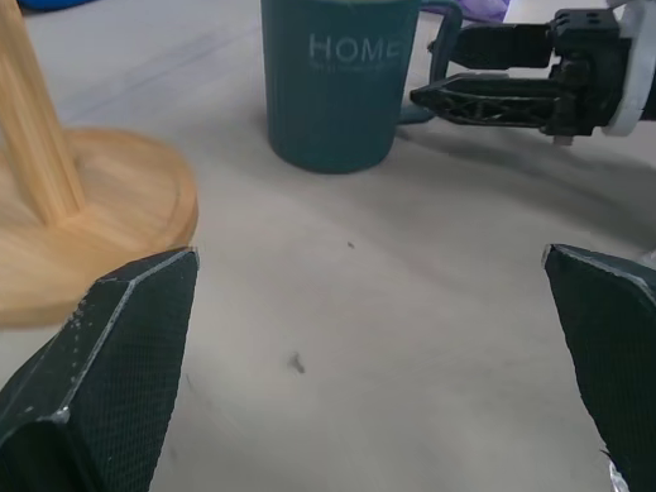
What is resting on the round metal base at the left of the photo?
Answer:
The round base at the left is made of wood rather than metal, and a wooden post stands on it.
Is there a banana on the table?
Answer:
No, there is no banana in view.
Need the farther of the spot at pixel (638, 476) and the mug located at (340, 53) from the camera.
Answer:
It's the mug located at (340, 53).
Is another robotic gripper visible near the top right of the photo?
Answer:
Yes, a black one.
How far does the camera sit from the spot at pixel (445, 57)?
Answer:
It's about 27.2 cm away.
